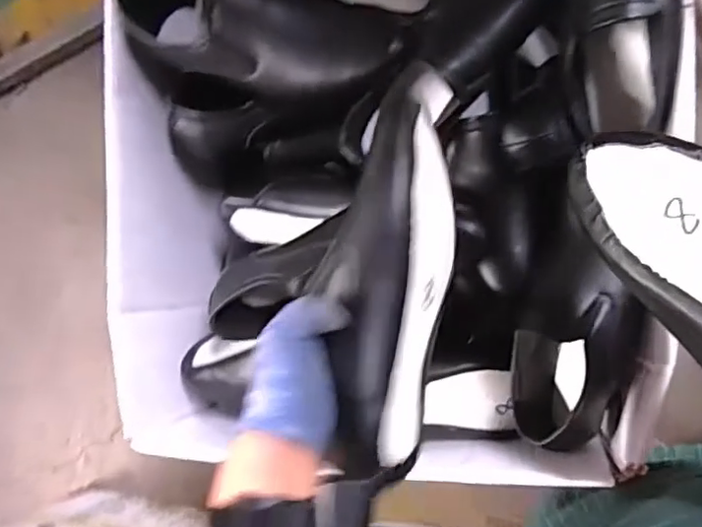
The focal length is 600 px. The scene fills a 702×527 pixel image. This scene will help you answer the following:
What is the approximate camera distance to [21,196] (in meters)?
1.82

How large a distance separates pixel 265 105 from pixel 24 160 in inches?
53.06

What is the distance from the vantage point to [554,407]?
62.2cm

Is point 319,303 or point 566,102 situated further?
point 566,102

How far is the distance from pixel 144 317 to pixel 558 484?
18.84 inches

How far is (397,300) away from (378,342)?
0.03 m

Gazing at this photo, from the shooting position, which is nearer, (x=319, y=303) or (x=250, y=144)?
(x=319, y=303)

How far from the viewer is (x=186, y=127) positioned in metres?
0.68

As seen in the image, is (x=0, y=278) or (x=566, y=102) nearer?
(x=566, y=102)

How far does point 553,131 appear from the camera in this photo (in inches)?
21.36

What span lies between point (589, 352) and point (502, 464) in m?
0.14

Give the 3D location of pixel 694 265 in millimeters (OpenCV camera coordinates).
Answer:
(451, 2, 719)

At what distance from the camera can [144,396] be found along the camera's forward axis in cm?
69.4

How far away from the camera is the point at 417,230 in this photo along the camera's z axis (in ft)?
1.45

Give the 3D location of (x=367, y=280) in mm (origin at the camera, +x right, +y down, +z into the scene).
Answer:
(15, 13, 450)

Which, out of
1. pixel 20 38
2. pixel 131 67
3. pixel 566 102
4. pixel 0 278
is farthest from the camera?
pixel 0 278

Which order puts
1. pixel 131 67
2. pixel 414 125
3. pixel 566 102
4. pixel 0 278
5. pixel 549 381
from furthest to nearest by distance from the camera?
pixel 0 278
pixel 131 67
pixel 549 381
pixel 566 102
pixel 414 125

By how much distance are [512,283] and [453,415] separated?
0.16 metres

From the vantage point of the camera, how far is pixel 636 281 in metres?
0.36

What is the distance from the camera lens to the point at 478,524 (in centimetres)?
93.3

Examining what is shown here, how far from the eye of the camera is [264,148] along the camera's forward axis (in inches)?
27.31

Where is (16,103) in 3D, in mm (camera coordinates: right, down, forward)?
(-823, -399, 1685)

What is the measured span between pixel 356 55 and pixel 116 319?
369 millimetres
